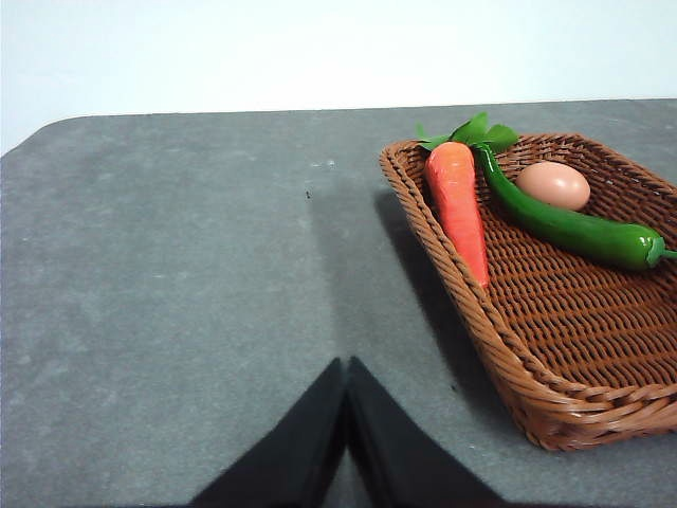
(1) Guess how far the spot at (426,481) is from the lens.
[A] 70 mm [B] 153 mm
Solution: A
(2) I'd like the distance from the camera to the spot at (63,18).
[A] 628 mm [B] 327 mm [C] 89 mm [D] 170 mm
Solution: A
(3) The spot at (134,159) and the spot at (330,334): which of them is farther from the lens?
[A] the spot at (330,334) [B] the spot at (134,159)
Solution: B
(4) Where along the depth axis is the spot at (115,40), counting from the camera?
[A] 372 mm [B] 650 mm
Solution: B
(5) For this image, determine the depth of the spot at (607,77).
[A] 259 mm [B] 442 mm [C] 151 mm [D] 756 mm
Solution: D
